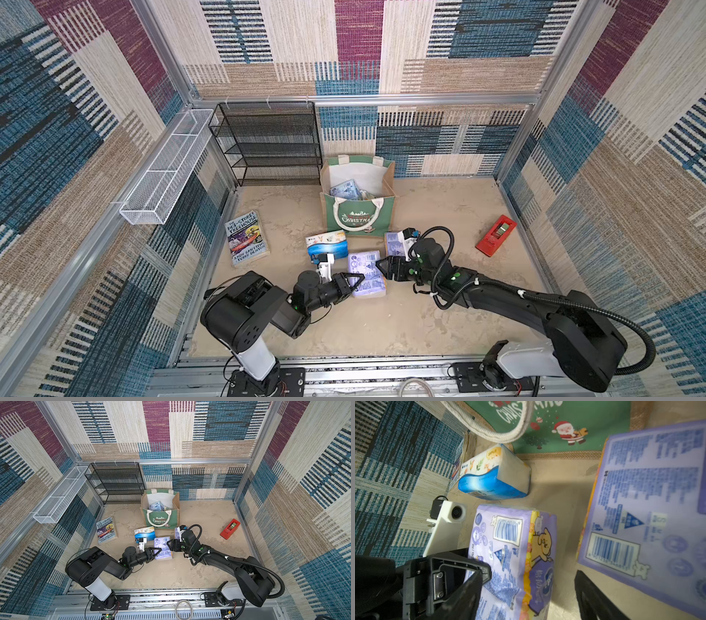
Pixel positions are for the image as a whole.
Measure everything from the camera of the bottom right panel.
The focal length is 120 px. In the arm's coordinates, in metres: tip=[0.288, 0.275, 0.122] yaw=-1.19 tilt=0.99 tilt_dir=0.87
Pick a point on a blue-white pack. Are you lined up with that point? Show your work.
Blue-white pack: at (495, 477)
Spot straight below the gripper: (554, 575)
Gap right in the picture ≈ -0.077 m
Gap up in the picture ≈ 0.127 m
Picture right, in the arm's axes = (cos(yaw), sin(yaw)) = (cos(-1.19), sin(-1.19)) = (0.372, -0.928)
Picture up, in the arm's axes = (-sin(yaw), cos(yaw)) = (0.928, 0.372)
Move = gap right × picture right + gap up × picture up = -0.077 × (0.372, -0.928) + 0.127 × (0.928, 0.372) = (0.089, 0.119) m
Target = tip + move = (0.288, 0.275) + (0.089, 0.119) = (0.377, 0.394) m
Length of the move = √(0.089² + 0.119²) = 0.149 m
Lined up (within 0.02 m)? 0.149 ≥ 0.02, so no
